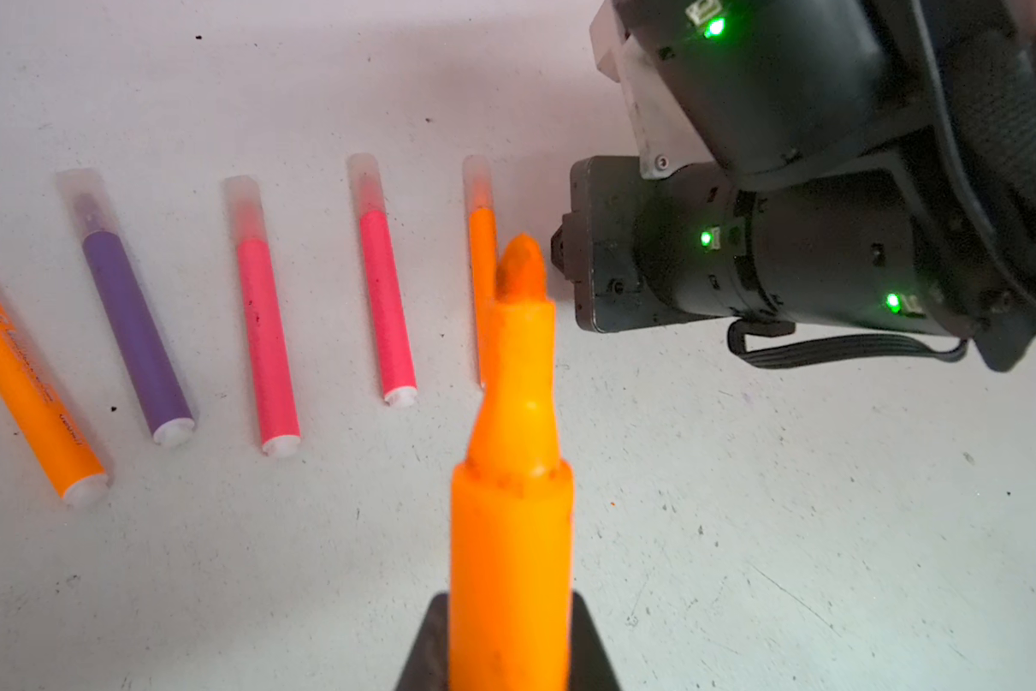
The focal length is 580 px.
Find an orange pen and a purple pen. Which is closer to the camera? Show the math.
Orange pen: pixel (514, 479), depth ≈ 6.5 cm
Purple pen: pixel (166, 411), depth ≈ 23.4 cm
Depths: 6.5 < 23.4
Closer to the camera: orange pen
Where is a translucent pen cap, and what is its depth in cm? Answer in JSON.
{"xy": [474, 172], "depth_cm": 33.7}
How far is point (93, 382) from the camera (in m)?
0.242
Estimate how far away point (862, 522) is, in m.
0.309
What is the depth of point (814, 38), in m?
0.125
